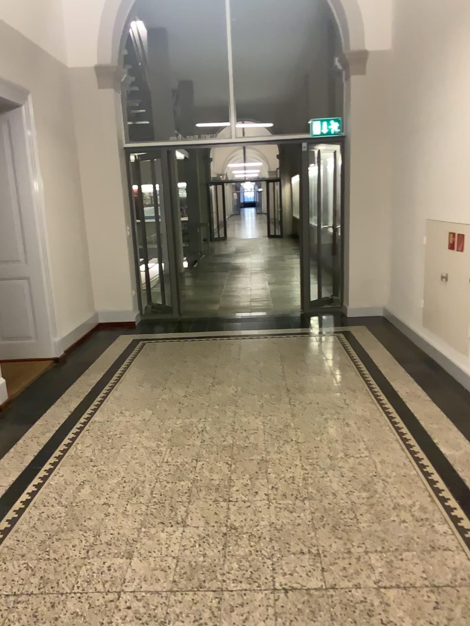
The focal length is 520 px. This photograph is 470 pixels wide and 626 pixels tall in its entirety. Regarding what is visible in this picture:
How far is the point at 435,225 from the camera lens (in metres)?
4.50

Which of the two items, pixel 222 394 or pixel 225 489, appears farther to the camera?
pixel 222 394

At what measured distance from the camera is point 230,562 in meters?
2.14

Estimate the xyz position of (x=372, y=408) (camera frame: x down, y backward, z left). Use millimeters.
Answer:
(709, -3588, -957)

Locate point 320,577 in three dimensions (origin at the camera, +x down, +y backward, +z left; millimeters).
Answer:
(1070, -2043, -342)

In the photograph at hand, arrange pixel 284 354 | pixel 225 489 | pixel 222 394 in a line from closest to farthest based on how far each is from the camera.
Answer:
pixel 225 489, pixel 222 394, pixel 284 354

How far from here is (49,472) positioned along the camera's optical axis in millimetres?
2918

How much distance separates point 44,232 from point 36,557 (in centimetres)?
332

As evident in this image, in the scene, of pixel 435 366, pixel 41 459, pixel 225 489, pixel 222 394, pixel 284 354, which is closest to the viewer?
pixel 225 489

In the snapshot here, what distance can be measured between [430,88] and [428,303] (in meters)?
1.86

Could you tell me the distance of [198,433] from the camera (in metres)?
3.34

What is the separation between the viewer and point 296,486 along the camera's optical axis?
267 cm

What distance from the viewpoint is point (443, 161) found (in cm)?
428

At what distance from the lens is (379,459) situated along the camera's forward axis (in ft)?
9.52

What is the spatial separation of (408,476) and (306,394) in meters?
1.28

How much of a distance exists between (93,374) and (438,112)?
3.66 metres

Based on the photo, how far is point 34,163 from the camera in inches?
188

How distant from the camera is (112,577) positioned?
209 centimetres

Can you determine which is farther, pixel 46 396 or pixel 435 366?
pixel 435 366

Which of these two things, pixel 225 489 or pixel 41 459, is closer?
pixel 225 489

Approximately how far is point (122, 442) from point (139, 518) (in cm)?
83

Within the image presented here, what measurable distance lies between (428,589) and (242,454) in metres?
1.29

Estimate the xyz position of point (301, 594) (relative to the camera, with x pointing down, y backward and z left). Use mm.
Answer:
(1093, -1964, -254)
